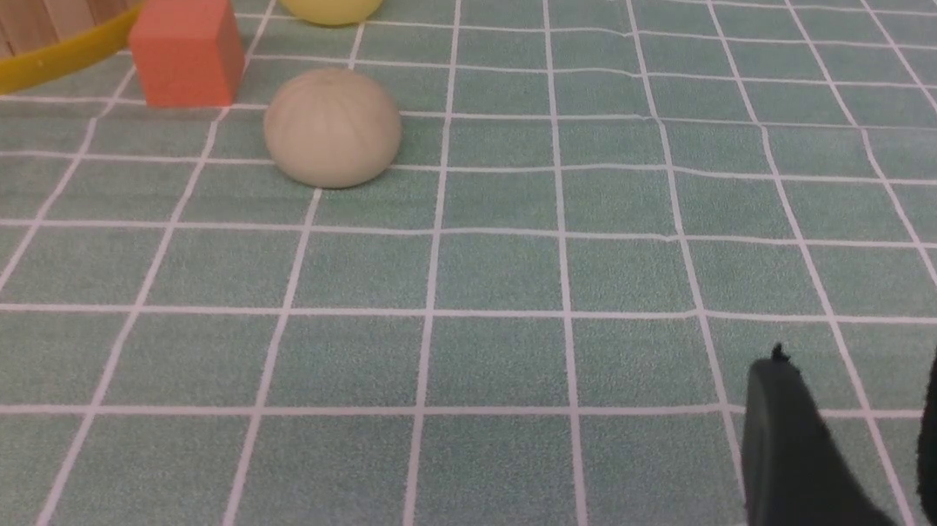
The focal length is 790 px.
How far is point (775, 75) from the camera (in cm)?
40.1
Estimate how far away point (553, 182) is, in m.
0.329
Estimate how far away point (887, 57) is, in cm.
42.0
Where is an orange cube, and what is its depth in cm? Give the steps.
Position in the image: (185, 41)
Opposite edges: (131, 51), (244, 51)
Size in the image = 244 − 131 = 113 px
Physical size ≈ 4.8 cm
Depth = focal length × physical size / size in the image = 790 × 4.8 / 113 = 33.6 cm
